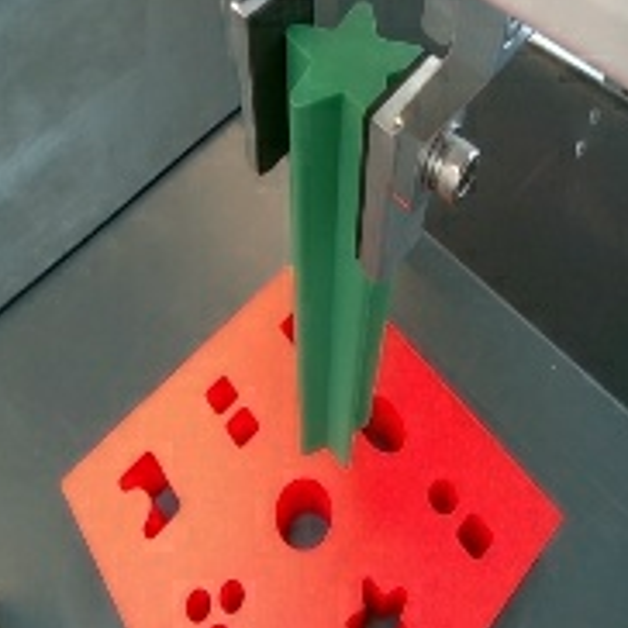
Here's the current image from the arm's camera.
Which is farther away in this picture, the surface at x=609, y=577 or the surface at x=257, y=222?
The farther one is the surface at x=257, y=222.
how far away is the surface at x=257, y=229 from the camera in this shot
Report lengths in cm. No need to be exact.
The camera is 51 cm from the surface at x=257, y=229.
Report the depth value at the surface at x=529, y=277. Report lengths in cm. No need to be exact.
43 cm.
How far is the surface at x=332, y=581 from where the picture was taken in cm? No need to be exact.
Maybe 32 cm.
Depth check: which is nearer the camera, the surface at x=481, y=226 or the surface at x=184, y=77?
The surface at x=481, y=226 is the nearer one.
